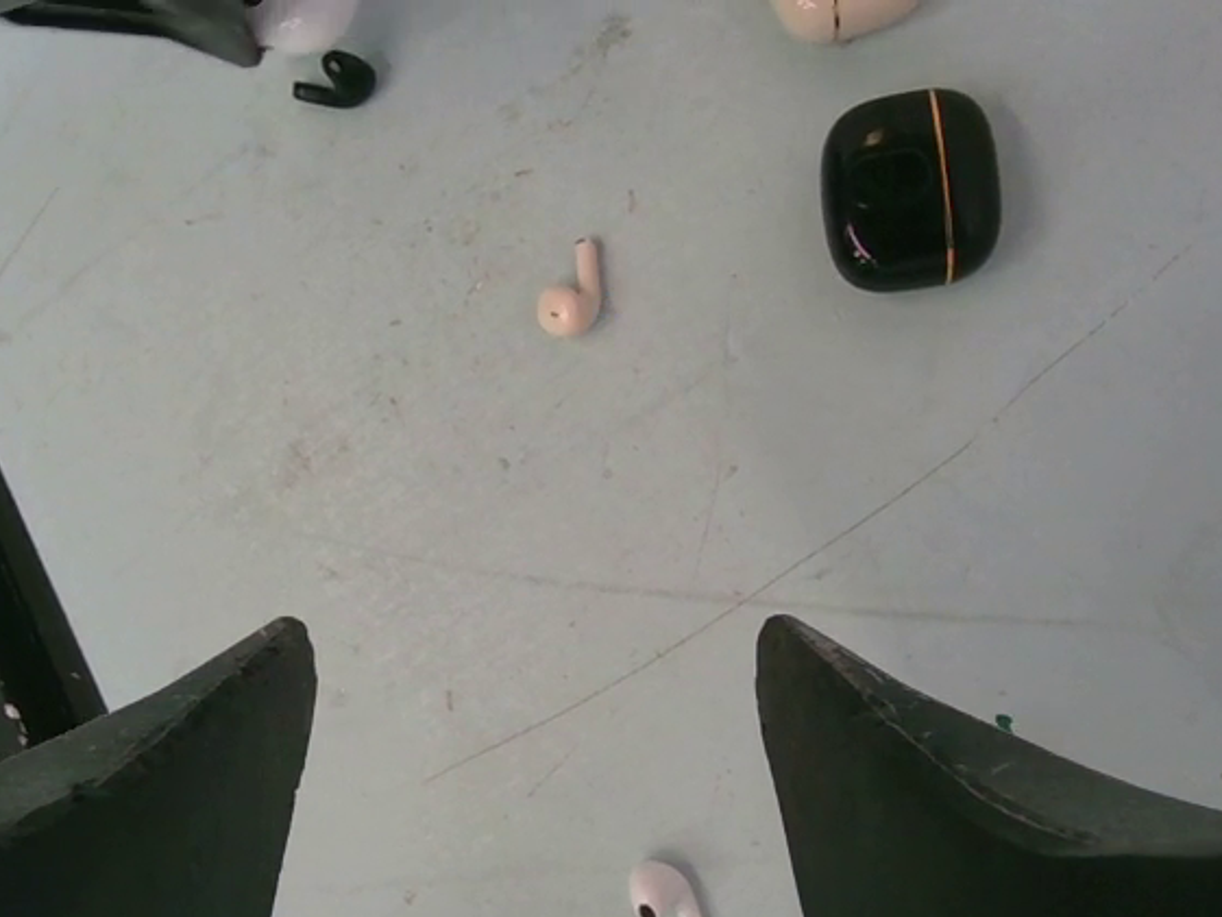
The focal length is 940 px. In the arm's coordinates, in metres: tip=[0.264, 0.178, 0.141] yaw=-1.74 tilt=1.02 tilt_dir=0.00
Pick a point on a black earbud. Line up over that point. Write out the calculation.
Black earbud: at (351, 75)
Spot straight below the gripper: (657, 631)
Offset right in the picture: about -0.093 m
Offset up in the picture: about 0.184 m
Picture right, in the arm's axes = (cos(yaw), sin(yaw)) = (cos(-1.74), sin(-1.74)) = (-0.168, -0.986)
Picture up, in the arm's axes = (-sin(yaw), cos(yaw)) = (0.986, -0.168)
Move = offset right * picture right + offset up * picture up = -0.093 * (-0.168, -0.986) + 0.184 * (0.986, -0.168) = (0.197, 0.061) m
Goal = tip + move = (0.264, 0.178) + (0.197, 0.061) = (0.461, 0.239) m
Distance to move = sqrt(0.197^2 + 0.061^2) = 0.206 m
Already lined up (within 0.02 m)? 0.206 >= 0.02, so no
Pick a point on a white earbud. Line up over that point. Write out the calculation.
White earbud: at (658, 883)
Spot straight below the gripper: (657, 631)
Offset right in the picture: about -0.001 m
Offset up in the picture: about -0.072 m
Picture right, in the arm's axes = (cos(yaw), sin(yaw)) = (cos(-1.74), sin(-1.74)) = (-0.168, -0.986)
Picture up, in the arm's axes = (-sin(yaw), cos(yaw)) = (0.986, -0.168)
Move = offset right * picture right + offset up * picture up = -0.001 * (-0.168, -0.986) + (-0.072) * (0.986, -0.168) = (-0.071, 0.013) m
Goal = tip + move = (0.264, 0.178) + (-0.071, 0.013) = (0.193, 0.191) m
Distance to move = sqrt((-0.071)^2 + 0.013^2) = 0.072 m
Already lined up (within 0.02 m)? 0.072 >= 0.02, so no
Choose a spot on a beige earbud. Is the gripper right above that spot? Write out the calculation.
Beige earbud: at (569, 303)
Spot straight below the gripper: (657, 631)
Offset right in the picture: about -0.021 m
Offset up in the picture: about 0.098 m
Picture right, in the arm's axes = (cos(yaw), sin(yaw)) = (cos(-1.74), sin(-1.74)) = (-0.168, -0.986)
Picture up, in the arm's axes = (-sin(yaw), cos(yaw)) = (0.986, -0.168)
Move = offset right * picture right + offset up * picture up = -0.021 * (-0.168, -0.986) + 0.098 * (0.986, -0.168) = (0.100, 0.004) m
Goal = tip + move = (0.264, 0.178) + (0.100, 0.004) = (0.364, 0.182) m
Distance to move = sqrt(0.100^2 + 0.004^2) = 0.100 m
Lined up (within 0.02 m)? 0.100 >= 0.02, so no
